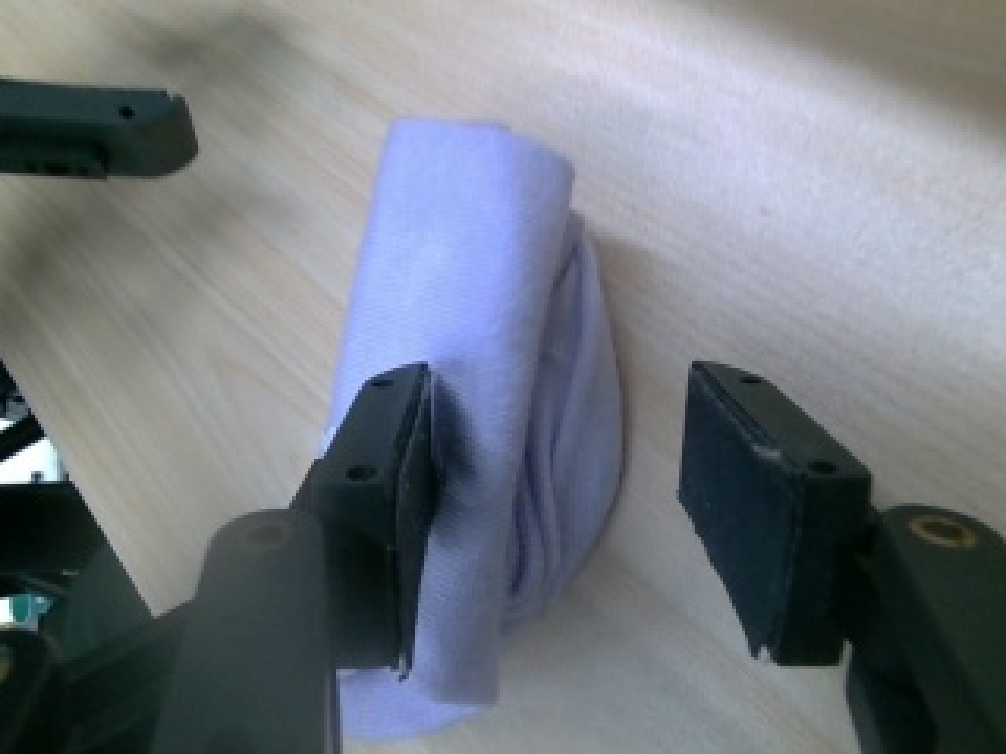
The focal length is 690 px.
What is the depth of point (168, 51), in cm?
21.1
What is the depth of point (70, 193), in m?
0.24
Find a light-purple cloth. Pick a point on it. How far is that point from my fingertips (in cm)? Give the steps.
Where the fingertips would meet: pixel (552, 416), depth ≈ 11.2 cm
Light-purple cloth: pixel (479, 306), depth ≈ 9.1 cm
Ahead = object depth − fingertip depth = 9.1 − 11.2 = -2.1 cm
Right of the fingertips ≈ -1.1 cm
Down from the fingertips ≈ -1.6 cm
Total distance = √(ahead² + right² + down²) = √((-2.1)² + (-1.1)² + (-1.6)²) = 2.9 cm
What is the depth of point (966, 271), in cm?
9.6
